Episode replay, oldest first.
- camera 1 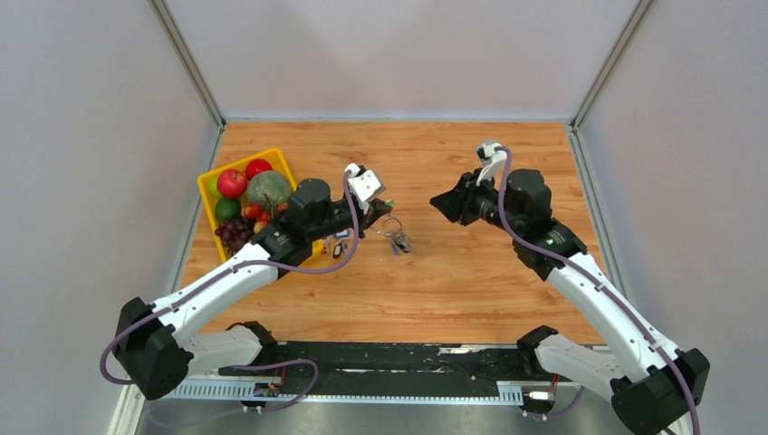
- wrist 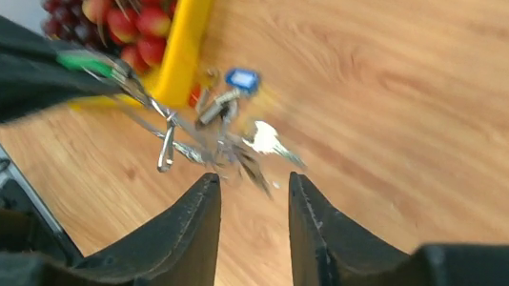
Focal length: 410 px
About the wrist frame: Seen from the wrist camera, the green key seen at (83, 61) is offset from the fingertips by 7.4 centimeters to the left.
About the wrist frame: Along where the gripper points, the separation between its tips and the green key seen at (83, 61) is 6.6 centimeters.
